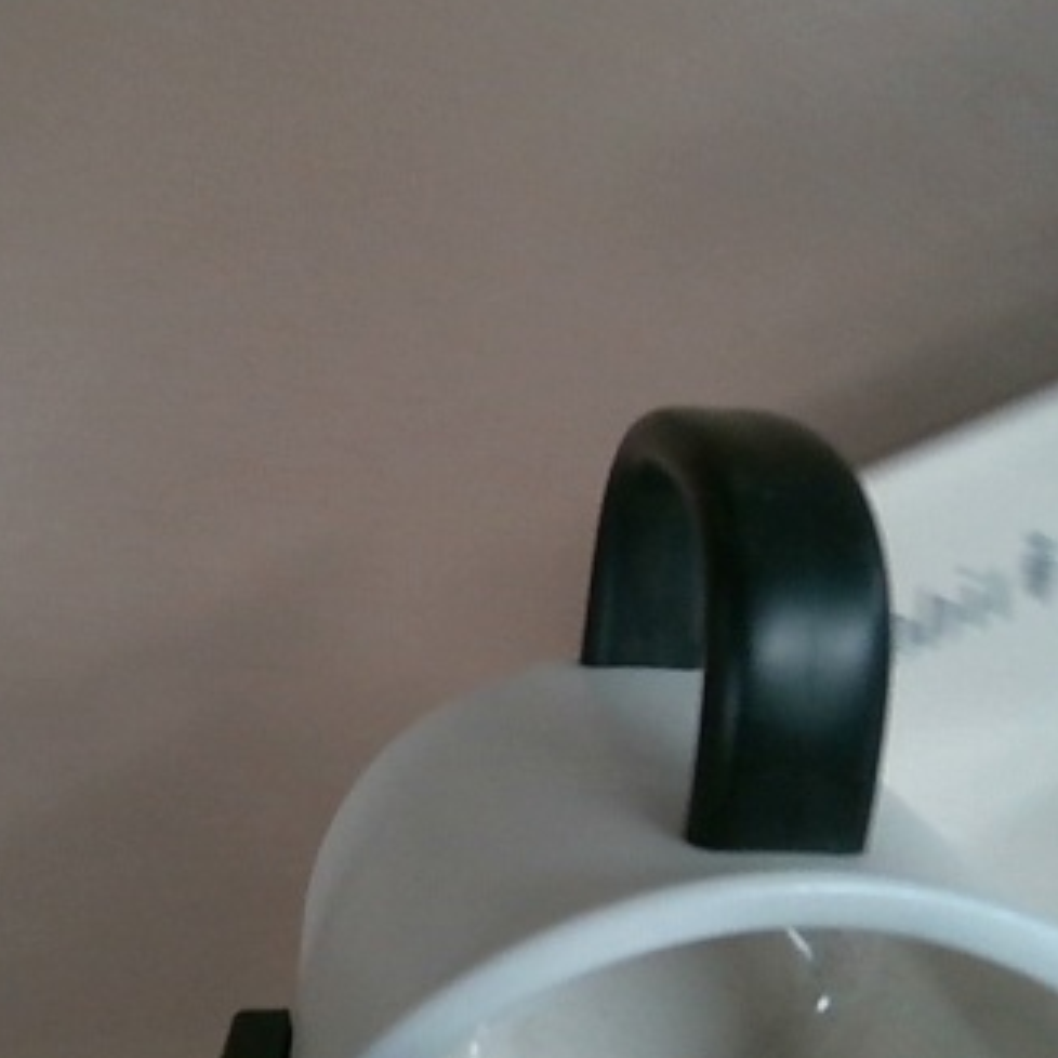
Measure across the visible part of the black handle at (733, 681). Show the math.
Physical size ≈ 4.3 cm
Opposite edges: (717, 847), (760, 414)
Apparent size = √((760 - 717)² + (847 - 414)²) = 435 px
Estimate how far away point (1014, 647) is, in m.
0.330
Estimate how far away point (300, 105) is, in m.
0.304
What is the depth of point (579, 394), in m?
0.319
